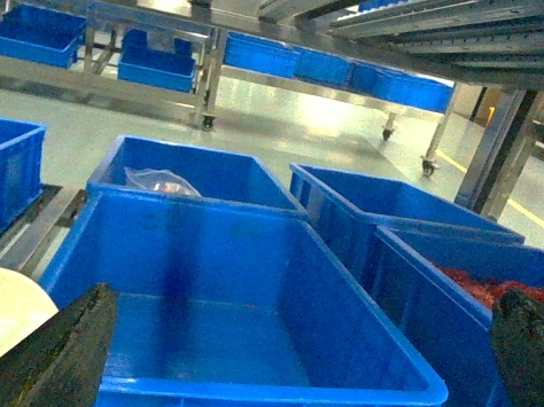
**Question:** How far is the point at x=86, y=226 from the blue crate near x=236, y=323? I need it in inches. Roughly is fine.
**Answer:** Close to 11 in.

